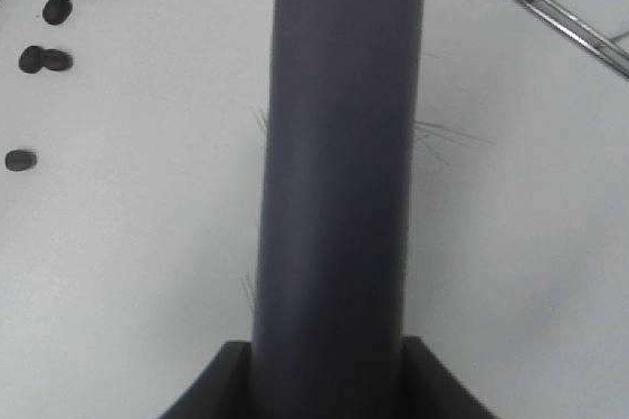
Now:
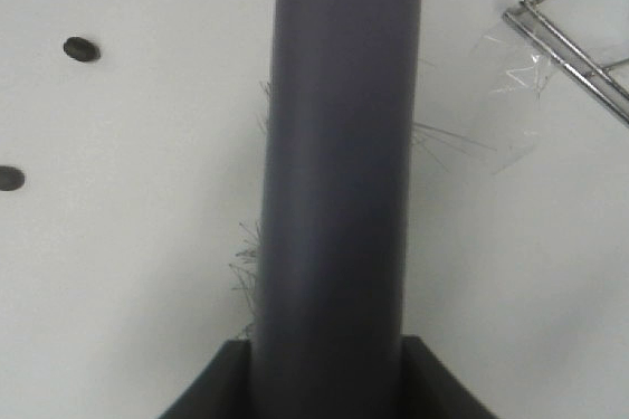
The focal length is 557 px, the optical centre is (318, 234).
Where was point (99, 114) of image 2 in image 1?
[23, 20]
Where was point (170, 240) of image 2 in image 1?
[95, 126]
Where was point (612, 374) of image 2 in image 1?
[504, 225]
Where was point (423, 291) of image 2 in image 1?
hidden
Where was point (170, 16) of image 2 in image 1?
out of view
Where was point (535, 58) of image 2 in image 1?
out of view
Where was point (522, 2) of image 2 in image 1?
out of view
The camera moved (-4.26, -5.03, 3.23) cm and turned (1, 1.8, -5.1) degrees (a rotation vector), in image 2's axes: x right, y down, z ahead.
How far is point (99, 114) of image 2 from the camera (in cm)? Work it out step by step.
Match in image 1: (23, 20)
Lens distortion: small
Without the rotation = (23, 20) rotated by (-1, -1.8, 5.1) degrees = (23, 1)
Disparity in y = 1 - 114 = -113 px
Pixels from centre = 1 - 234 = -233 px
Depth = (focal length * move down - pixels from centre * move ahead) / disparity = (557 * (-5.03) - (-233) * 3.23) / (-113) = (-2801.71 - (-752.59)) / (-113) = -2049.12 / (-113) = 18.1 cm
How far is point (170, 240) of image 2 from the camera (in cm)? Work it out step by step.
Match in image 1: (95, 126)
Lens distortion: small
Without the rotation = (95, 126) rotated by (-1, -1.8, 5.1) degrees = (86, 114)
Disparity in y = 114 - 240 = -126 px
Pixels from centre = 114 - 234 = -120 px
Depth = (focal length * move down - pixels from centre * move ahead) / disparity = (557 * (-5.03) - (-120) * 3.23) / (-126) = (-2801.71 - (-387.6)) / (-126) = -2414.11 / (-126) = 19.2 cm
